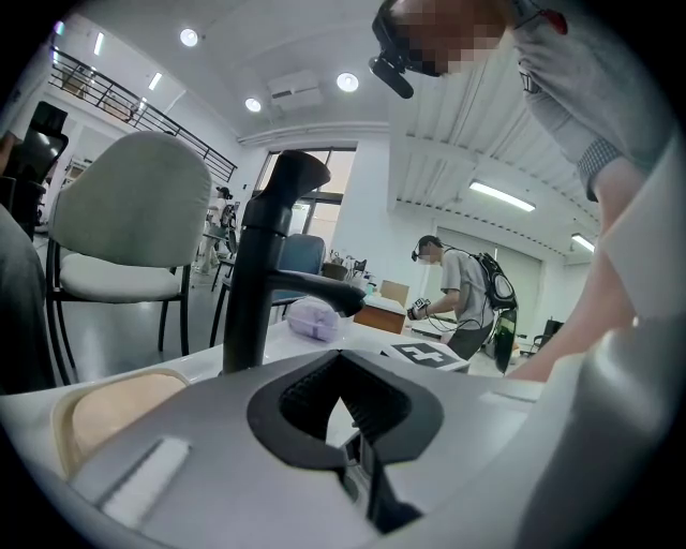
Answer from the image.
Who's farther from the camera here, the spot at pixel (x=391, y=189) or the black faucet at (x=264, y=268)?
the spot at pixel (x=391, y=189)
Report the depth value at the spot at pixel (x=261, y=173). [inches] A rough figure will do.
187 inches
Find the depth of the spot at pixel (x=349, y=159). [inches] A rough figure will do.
164 inches
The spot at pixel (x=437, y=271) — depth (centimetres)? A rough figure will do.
343 centimetres
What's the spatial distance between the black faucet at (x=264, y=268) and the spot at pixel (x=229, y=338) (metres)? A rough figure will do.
0.07 metres
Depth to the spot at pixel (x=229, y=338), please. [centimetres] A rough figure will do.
13 centimetres
